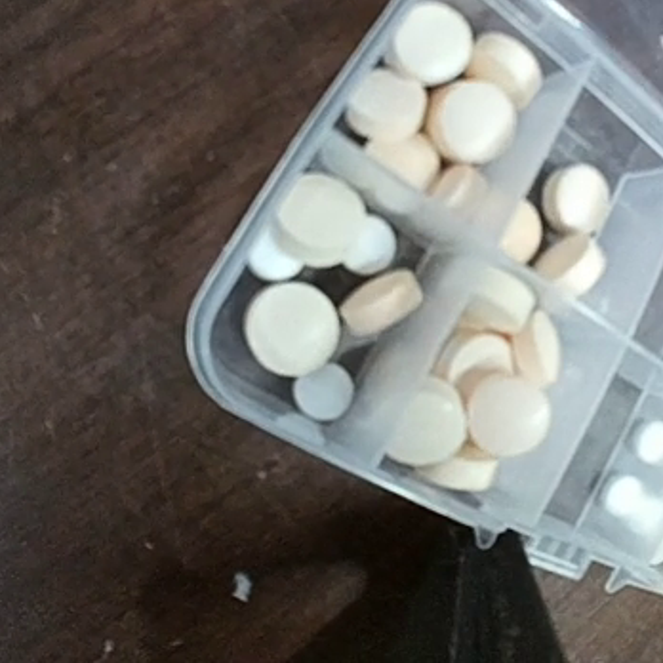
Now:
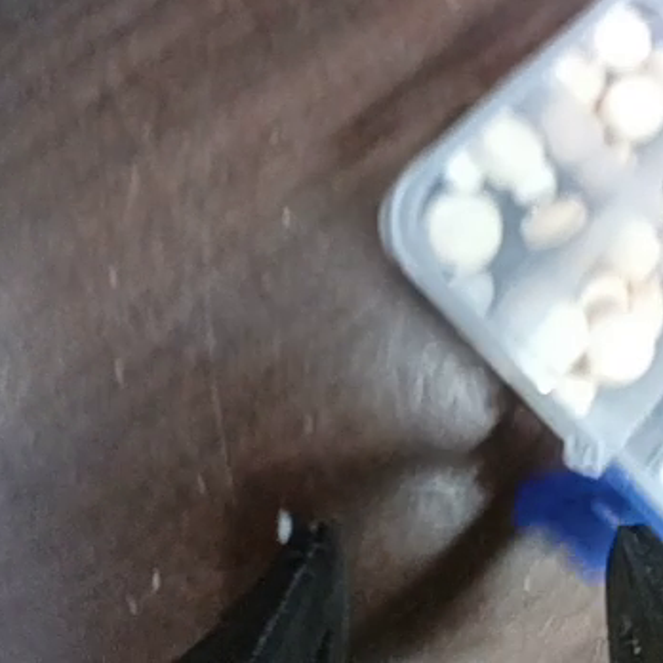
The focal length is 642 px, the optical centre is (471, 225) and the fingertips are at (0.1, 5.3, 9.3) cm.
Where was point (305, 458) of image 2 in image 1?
[261, 510]
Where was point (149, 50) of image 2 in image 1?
[69, 64]
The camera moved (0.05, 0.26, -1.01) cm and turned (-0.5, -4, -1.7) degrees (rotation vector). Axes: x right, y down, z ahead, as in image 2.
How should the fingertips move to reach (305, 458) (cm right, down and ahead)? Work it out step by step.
Same point in image 1: (261, 510)
Lens distortion: too large to triangulate
Estimated depth ≈ 9.5 cm
Right of the camera ≈ -2.6 cm
Down from the camera ≈ 3.7 cm
From the fingertips = (right, down, depth) - fingertips = (-2.6, 3.7, 9.5) - (0.1, 5.3, 9.3) = (-2.7, -1.6, 0.2) cm
Between the fingers? maybe
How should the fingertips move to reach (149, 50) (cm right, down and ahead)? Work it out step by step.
Same point in image 1: (69, 64)
Lens distortion: too large to triangulate
Estimated depth ≈ 8.7 cm
Right of the camera ≈ -4.9 cm
Down from the camera ≈ -2.7 cm
From the fingertips = (right, down, depth) - fingertips = (-4.9, -2.7, 8.7) - (0.1, 5.3, 9.3) = (-5.0, -8.0, -0.6) cm
Between the fingers? no
